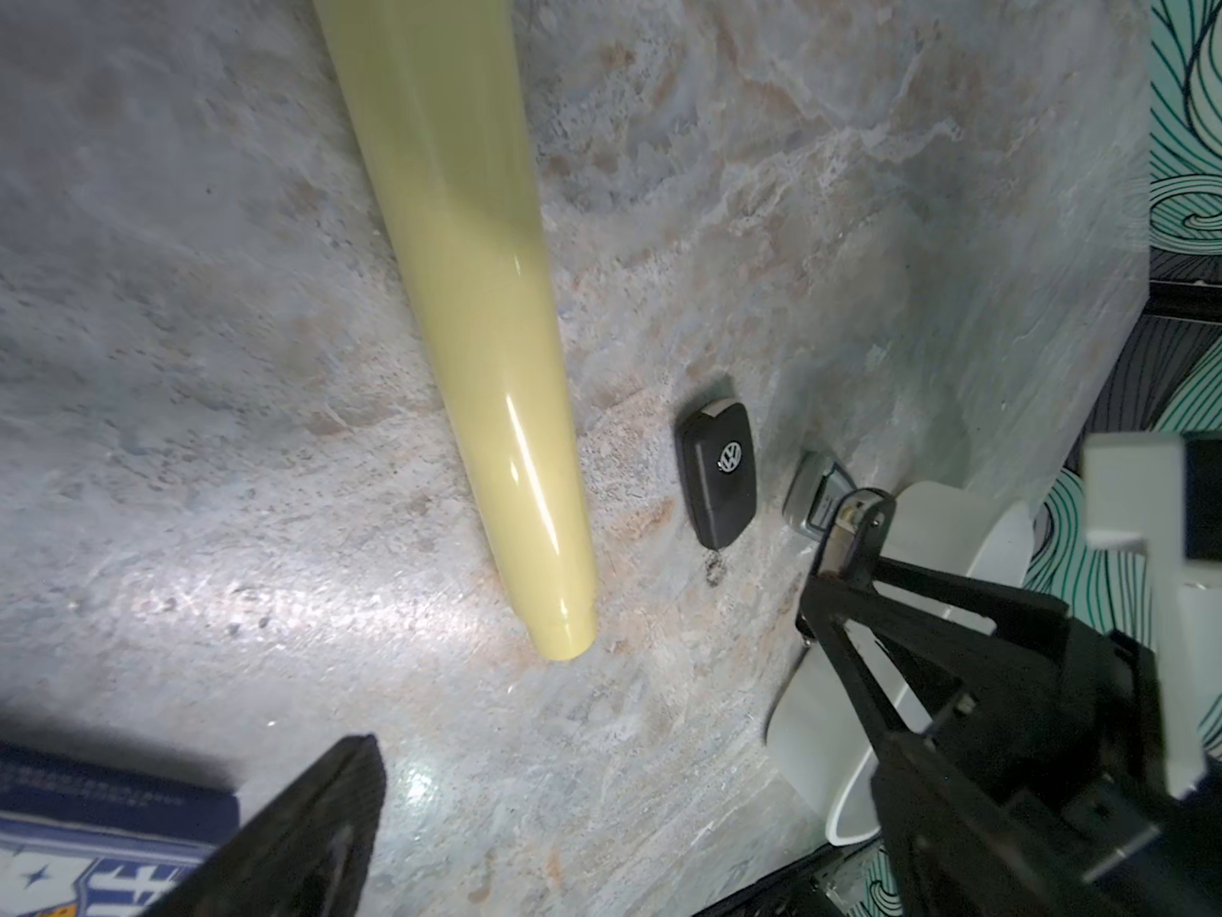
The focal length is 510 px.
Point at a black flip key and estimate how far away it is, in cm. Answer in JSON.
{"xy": [717, 450], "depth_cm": 20.5}
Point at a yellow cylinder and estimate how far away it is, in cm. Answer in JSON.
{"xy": [421, 55], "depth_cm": 9.3}
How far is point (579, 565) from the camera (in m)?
0.162
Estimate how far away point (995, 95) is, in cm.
27.4
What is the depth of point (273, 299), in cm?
11.7
